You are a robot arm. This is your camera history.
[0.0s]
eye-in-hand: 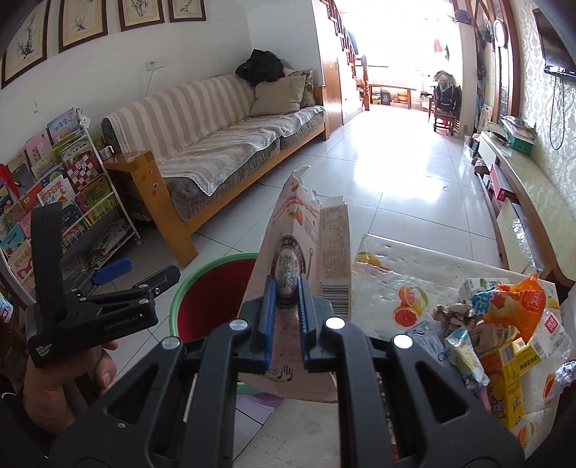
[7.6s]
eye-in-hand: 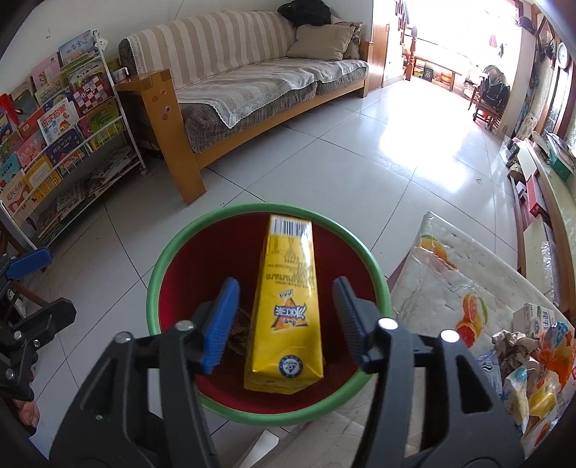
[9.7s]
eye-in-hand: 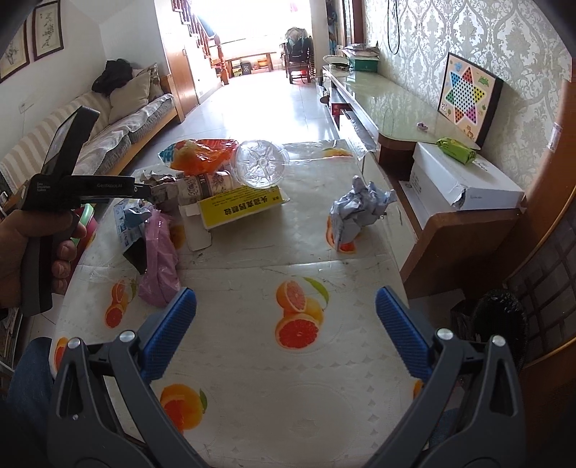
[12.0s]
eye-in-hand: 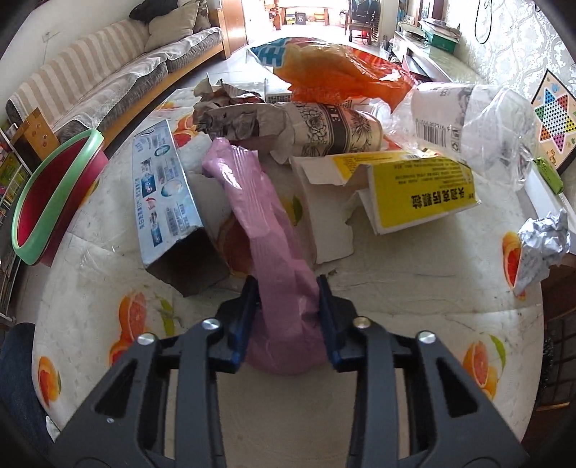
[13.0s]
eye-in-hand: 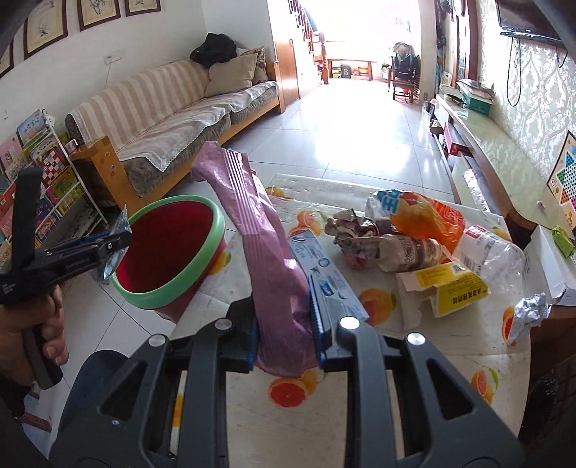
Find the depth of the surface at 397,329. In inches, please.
The depth of the surface at 397,329 is 8.7 inches.
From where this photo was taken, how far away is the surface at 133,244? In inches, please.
In camera coordinates, the surface at 133,244 has a depth of 15.1 inches.
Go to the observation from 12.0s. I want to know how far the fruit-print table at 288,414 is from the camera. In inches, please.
Looking through the camera, the fruit-print table at 288,414 is about 3.5 inches away.
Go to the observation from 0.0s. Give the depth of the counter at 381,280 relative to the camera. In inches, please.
The camera depth at the counter at 381,280 is 13.3 inches.
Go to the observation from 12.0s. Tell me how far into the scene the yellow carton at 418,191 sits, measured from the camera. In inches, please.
The yellow carton at 418,191 lies at roughly 4.5 inches from the camera.
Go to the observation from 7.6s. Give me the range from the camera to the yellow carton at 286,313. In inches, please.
From the lens, the yellow carton at 286,313 is about 4.3 inches away.
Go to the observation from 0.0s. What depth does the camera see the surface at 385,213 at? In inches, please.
The surface at 385,213 is at a depth of 45.2 inches.
